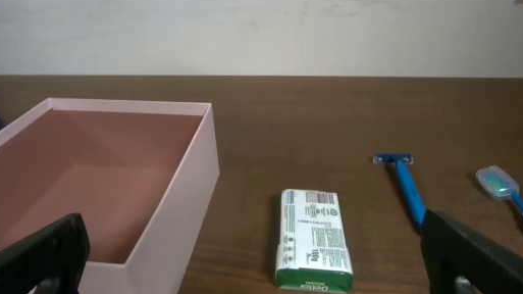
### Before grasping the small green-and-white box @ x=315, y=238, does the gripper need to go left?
no

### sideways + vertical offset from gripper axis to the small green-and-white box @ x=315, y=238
2.2 in right and 5.2 in down

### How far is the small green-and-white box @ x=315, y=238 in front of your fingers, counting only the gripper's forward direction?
5.0 in

